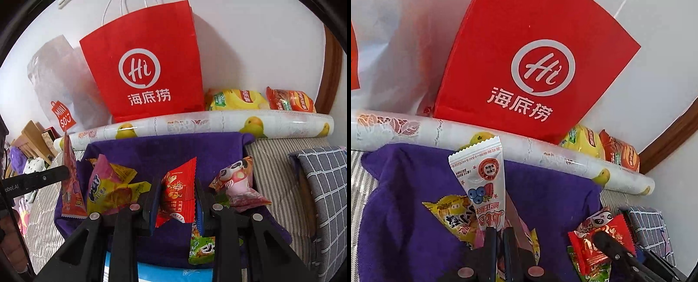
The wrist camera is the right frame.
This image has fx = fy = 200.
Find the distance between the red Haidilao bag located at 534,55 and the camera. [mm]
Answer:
231 millimetres
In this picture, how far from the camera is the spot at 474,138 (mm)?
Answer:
235 millimetres
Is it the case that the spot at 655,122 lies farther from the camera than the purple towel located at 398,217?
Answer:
yes
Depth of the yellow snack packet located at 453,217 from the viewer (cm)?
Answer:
16.9 centimetres
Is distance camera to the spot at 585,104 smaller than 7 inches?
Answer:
no
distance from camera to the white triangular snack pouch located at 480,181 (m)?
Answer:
0.111 metres
